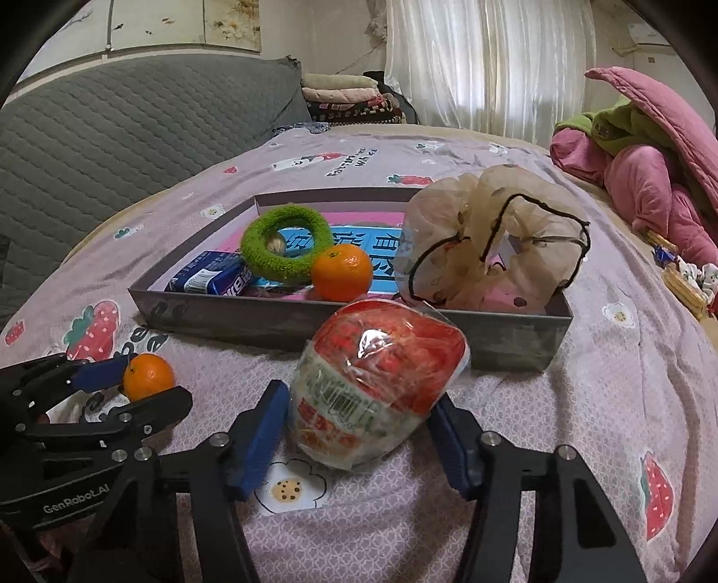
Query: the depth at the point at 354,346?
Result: 9.4 cm
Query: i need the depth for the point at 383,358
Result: 9.2 cm
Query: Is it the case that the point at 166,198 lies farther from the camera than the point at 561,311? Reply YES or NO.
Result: YES
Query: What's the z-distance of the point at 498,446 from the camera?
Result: 6.9 cm
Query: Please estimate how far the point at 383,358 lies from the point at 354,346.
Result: 1.1 cm
